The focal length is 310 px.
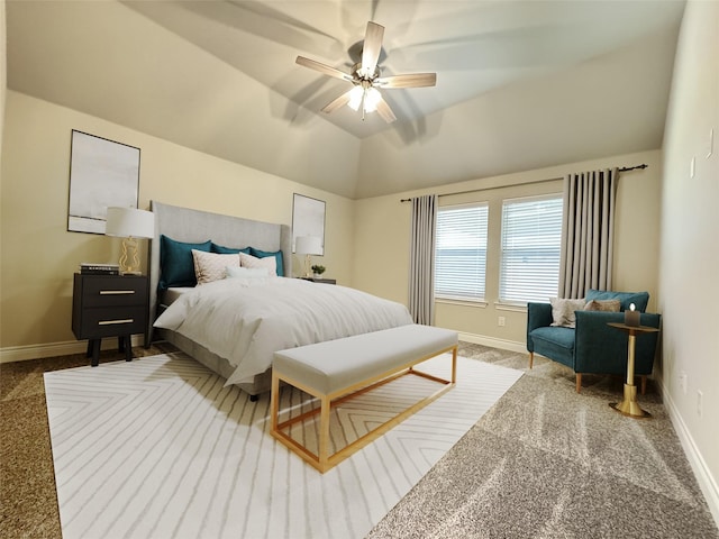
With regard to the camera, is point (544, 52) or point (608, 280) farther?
point (608, 280)

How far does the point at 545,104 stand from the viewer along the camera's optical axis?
11.1 ft

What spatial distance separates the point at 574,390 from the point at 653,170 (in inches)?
99.4

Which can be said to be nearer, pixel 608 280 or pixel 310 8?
pixel 310 8

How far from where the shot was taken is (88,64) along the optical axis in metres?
2.84

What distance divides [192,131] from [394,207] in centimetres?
321

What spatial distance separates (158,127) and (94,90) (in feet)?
2.00

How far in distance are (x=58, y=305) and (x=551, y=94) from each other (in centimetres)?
545

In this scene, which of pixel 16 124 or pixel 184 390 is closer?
pixel 184 390

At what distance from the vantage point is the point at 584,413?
225 centimetres

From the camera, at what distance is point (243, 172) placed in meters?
4.46

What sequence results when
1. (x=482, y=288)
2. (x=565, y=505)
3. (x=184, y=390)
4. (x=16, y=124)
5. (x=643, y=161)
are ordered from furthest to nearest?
(x=482, y=288), (x=643, y=161), (x=16, y=124), (x=184, y=390), (x=565, y=505)

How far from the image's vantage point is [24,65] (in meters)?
2.69

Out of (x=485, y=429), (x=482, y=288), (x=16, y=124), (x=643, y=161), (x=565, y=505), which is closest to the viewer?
(x=565, y=505)

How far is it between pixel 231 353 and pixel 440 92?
3.50 meters

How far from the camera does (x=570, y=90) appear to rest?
10.4ft

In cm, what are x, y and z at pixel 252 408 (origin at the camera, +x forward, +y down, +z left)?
(211, 94, 73)

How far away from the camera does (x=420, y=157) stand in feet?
15.4

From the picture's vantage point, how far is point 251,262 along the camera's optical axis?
392 cm

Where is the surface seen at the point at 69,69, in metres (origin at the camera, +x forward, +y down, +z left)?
(2.81, -1.81, 2.62)

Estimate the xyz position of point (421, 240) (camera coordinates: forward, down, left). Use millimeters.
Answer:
(5062, -465, -1013)

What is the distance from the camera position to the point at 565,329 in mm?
3104

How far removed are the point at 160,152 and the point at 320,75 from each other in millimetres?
2071
